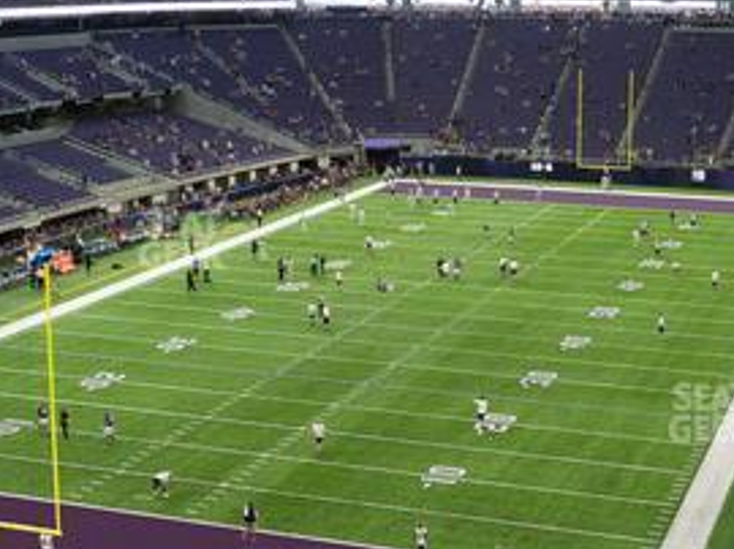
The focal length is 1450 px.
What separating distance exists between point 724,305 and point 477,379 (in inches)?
394

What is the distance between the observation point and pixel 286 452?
2973 centimetres

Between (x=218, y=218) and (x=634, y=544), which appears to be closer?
(x=634, y=544)

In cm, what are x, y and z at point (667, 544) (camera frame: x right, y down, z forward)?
(523, 471, 2490)

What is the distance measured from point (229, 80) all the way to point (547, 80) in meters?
15.6

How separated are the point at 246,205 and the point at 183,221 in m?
3.66

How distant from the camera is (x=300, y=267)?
4640cm

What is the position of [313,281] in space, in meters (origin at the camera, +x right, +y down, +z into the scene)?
(-1.60, 0.21, 44.36)

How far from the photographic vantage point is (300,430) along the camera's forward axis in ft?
102

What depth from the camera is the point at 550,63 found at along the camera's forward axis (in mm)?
72645

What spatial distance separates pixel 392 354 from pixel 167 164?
24.8m

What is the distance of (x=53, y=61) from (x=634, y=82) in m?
27.4

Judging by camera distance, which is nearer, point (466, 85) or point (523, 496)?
point (523, 496)

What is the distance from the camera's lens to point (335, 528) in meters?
25.9

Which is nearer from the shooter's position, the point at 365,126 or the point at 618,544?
the point at 618,544

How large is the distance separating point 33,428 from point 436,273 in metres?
16.7

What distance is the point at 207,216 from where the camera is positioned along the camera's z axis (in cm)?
5431

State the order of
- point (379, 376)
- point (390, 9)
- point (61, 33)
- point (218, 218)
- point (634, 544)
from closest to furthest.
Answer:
point (634, 544), point (379, 376), point (218, 218), point (61, 33), point (390, 9)

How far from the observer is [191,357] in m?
36.5

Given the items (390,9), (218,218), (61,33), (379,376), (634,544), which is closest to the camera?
(634,544)

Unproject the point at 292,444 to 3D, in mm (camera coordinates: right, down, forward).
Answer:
(-1543, 3538, 30213)

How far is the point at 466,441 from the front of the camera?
30.3 metres

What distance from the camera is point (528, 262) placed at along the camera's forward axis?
46718 millimetres
